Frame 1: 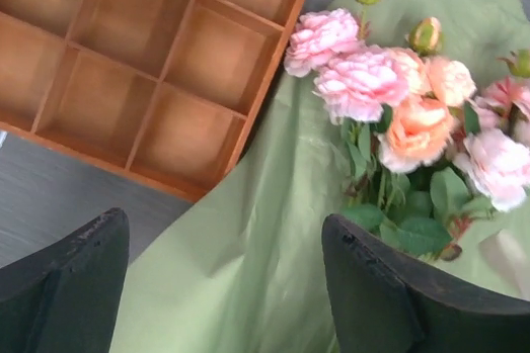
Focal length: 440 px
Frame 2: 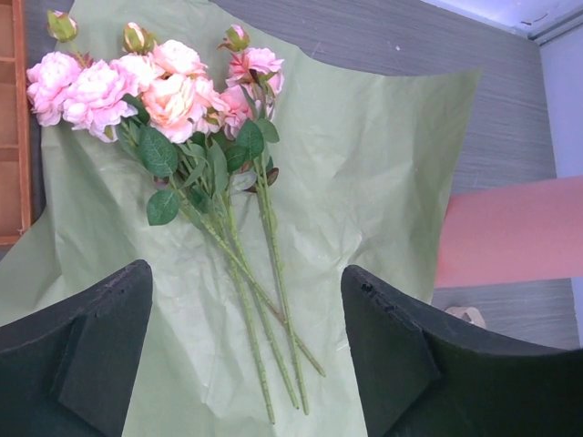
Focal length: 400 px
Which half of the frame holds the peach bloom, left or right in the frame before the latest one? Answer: Right.
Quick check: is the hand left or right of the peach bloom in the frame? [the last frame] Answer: Right.
